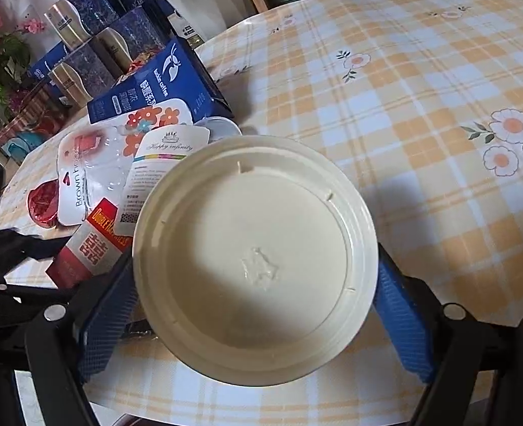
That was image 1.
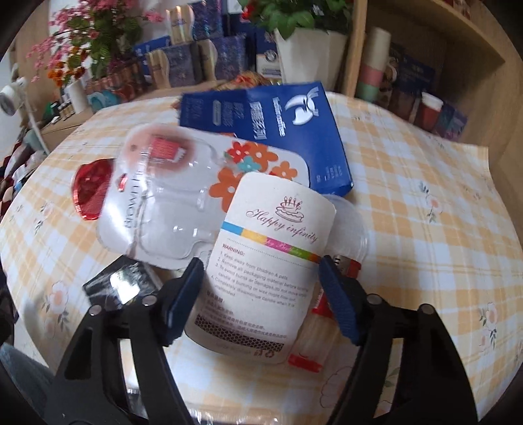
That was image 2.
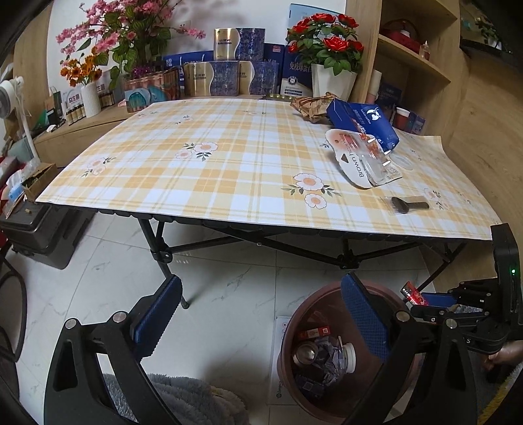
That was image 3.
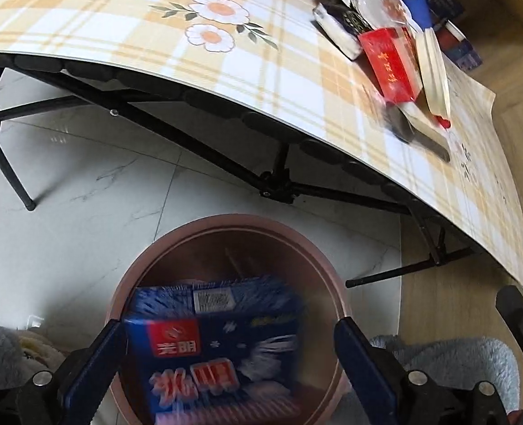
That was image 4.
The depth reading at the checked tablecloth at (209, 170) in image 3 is twenty-five centimetres.
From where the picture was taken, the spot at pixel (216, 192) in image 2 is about fourteen centimetres away.
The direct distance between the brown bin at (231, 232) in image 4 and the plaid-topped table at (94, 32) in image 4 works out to twenty-one centimetres.
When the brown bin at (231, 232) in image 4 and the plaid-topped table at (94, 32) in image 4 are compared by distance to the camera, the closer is the plaid-topped table.
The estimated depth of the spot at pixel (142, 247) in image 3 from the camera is seventy-two centimetres.
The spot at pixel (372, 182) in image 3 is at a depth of twenty-seven centimetres.
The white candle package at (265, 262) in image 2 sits ten centimetres from the camera.
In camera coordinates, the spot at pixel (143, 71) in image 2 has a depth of fifty-six centimetres.
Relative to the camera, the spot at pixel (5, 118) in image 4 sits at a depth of twenty-one centimetres.
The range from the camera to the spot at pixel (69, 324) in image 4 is forty-two centimetres.
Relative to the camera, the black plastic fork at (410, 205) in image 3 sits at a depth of twenty-four centimetres.
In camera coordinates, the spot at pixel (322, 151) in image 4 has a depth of fourteen centimetres.
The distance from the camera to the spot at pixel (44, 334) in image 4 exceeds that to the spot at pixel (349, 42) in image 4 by twenty-one centimetres.
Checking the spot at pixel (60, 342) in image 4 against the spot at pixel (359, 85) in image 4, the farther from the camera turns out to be the spot at pixel (60, 342) in image 4.
